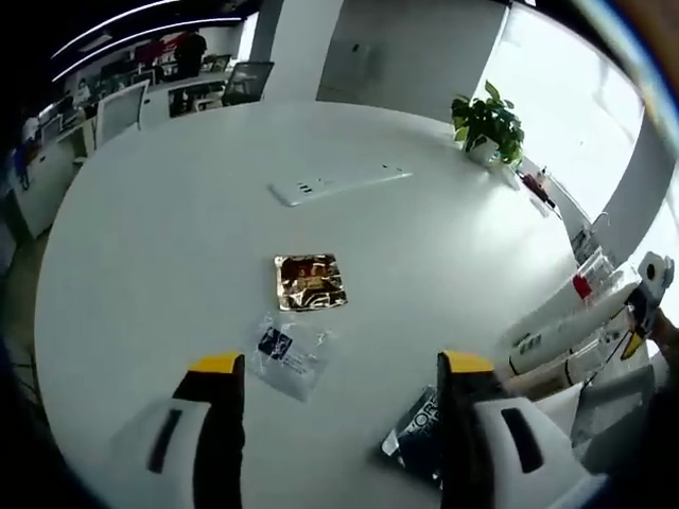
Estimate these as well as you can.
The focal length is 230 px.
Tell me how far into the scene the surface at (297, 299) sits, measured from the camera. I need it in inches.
Its depth is about 7.6 in.
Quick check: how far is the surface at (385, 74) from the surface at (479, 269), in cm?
My estimate is 290.5 cm.
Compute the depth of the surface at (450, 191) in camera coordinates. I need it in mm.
Maybe 441 mm.
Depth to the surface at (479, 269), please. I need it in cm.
Close to 28.6 cm.
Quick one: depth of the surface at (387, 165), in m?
Looks like 0.432 m.
